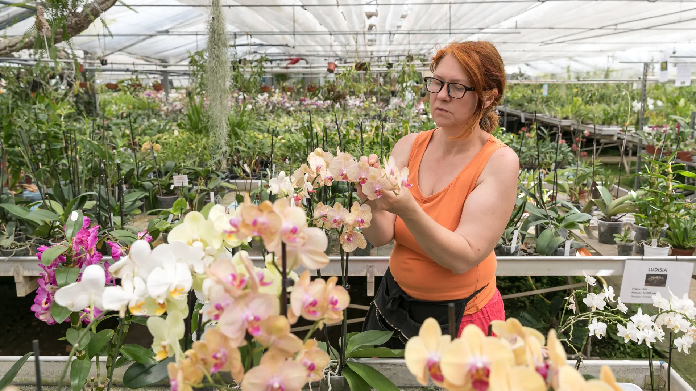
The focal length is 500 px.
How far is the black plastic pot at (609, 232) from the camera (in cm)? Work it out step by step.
Opposite edges: (597, 229), (622, 229)
Physical span ≈ 10.7 cm
Apparent span = 622 - 597 = 25 px
Distance from the camera = focal length · physical span / apparent span = 500 · 10.7 / 25 = 214.0 cm
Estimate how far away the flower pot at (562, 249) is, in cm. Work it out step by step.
Opposite edges: (554, 251), (576, 251)
Physical span ≈ 8.3 cm
Apparent span = 576 - 554 = 22 px
Distance from the camera = focal length · physical span / apparent span = 500 · 8.3 / 22 = 188.6 cm
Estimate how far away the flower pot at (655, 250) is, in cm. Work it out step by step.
Opposite edges: (643, 249), (670, 249)
Physical span ≈ 10.3 cm
Apparent span = 670 - 643 = 27 px
Distance from the camera = focal length · physical span / apparent span = 500 · 10.3 / 27 = 190.7 cm
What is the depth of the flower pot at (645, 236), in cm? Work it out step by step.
Opposite edges: (632, 227), (667, 227)
Physical span ≈ 14.5 cm
Apparent span = 667 - 632 = 35 px
Distance from the camera = focal length · physical span / apparent span = 500 · 14.5 / 35 = 207.1 cm
